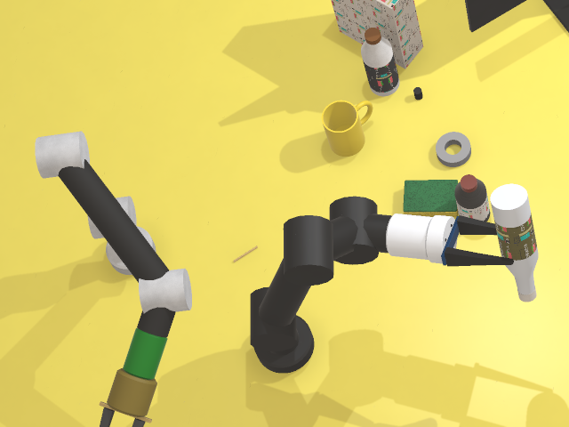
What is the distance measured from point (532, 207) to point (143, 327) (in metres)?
0.82

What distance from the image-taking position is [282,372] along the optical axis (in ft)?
11.43

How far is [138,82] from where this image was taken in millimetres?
3822

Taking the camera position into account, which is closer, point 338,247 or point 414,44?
point 338,247

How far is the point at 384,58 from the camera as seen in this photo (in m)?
3.60

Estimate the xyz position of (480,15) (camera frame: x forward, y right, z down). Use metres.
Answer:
(3.582, 0.365, -0.368)

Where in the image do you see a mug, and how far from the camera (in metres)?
(345, 126), 3.692 metres

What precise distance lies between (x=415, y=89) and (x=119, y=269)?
660 millimetres

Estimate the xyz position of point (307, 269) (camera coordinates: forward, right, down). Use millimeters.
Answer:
(3113, 37, 91)

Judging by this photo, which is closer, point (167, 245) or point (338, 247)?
point (338, 247)

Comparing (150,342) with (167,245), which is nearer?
(150,342)

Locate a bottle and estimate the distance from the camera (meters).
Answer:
(516,236), 3.089 meters

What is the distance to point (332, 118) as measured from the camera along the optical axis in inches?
143.82

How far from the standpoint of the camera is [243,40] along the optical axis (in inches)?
150.53

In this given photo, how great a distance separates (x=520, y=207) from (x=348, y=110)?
2.185 ft

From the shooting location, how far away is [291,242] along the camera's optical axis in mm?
3126

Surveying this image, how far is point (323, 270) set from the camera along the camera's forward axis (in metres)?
3.12

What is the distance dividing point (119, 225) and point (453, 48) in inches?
35.31

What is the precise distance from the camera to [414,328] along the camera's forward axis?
348.7 cm
